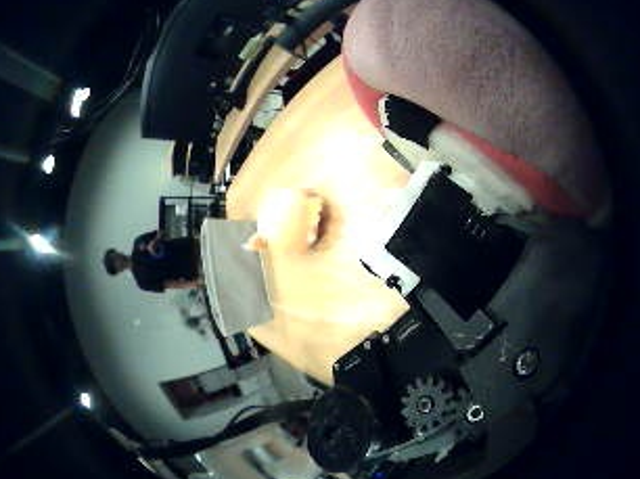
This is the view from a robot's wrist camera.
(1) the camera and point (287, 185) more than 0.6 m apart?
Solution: nope
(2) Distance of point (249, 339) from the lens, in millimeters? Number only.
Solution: 2176
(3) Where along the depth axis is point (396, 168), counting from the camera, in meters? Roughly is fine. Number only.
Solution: 0.19
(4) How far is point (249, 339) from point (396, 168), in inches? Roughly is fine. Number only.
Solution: 115
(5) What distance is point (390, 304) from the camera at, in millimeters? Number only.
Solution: 208
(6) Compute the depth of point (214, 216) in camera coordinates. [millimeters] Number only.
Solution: 2408
